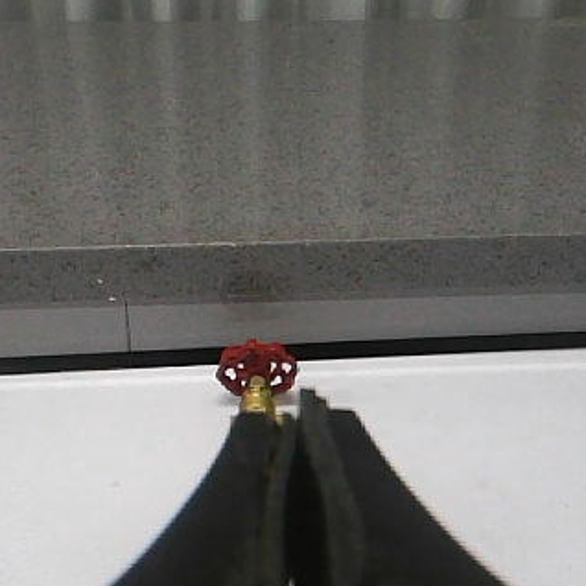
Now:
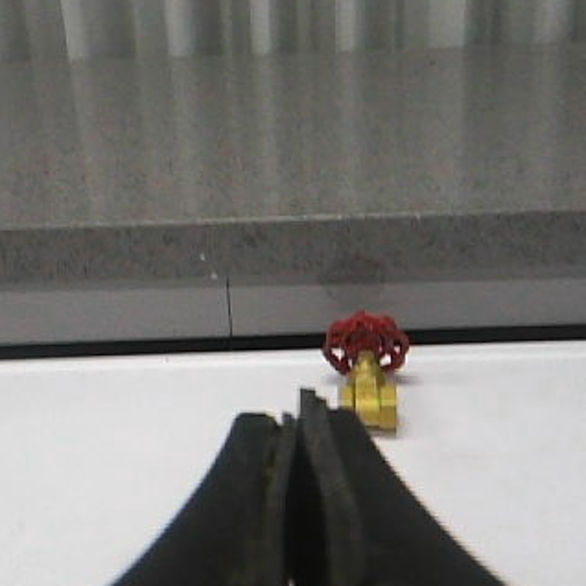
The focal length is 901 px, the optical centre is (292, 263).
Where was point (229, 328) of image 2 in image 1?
[124, 347]
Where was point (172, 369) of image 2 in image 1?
[71, 387]
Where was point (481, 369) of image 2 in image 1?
[365, 384]
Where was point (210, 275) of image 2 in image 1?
[108, 298]
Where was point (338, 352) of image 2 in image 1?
[230, 374]
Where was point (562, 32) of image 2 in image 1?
[460, 4]
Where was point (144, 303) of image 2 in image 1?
[43, 322]
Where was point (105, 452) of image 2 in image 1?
[6, 483]
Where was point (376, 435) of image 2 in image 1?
hidden
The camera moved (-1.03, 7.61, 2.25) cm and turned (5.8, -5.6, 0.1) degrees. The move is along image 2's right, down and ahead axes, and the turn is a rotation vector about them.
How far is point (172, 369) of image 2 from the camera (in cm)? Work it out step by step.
In image 1: (71, 387)
Lens distortion: small
With the camera's turn undone = (71, 387) rotated by (-5.8, 5.6, -0.1) degrees = (160, 479)
Disparity in y = 479 − 369 = 110 px
Pixels from centre = 479 − 263 = 216 px
Depth = (focal length × move down − pixels from centre × move ahead) / disparity = (901 × 7.61 − 216 × 2.25) / 110 = (6856.61 − 486) / 110 = 6370.61 / 110 = 57.9 cm
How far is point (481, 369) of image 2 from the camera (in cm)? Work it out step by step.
In image 1: (365, 384)
Lens distortion: small
With the camera's turn undone = (365, 384) rotated by (-5.8, 5.6, -0.1) degrees = (457, 481)
Disparity in y = 481 − 369 = 112 px
Pixels from centre = 481 − 263 = 218 px
Depth = (focal length × move down − pixels from centre × move ahead) / disparity = (901 × 7.61 − 218 × 2.25) / 112 = (6856.61 − 490.5) / 112 = 6366.11 / 112 = 56.8 cm
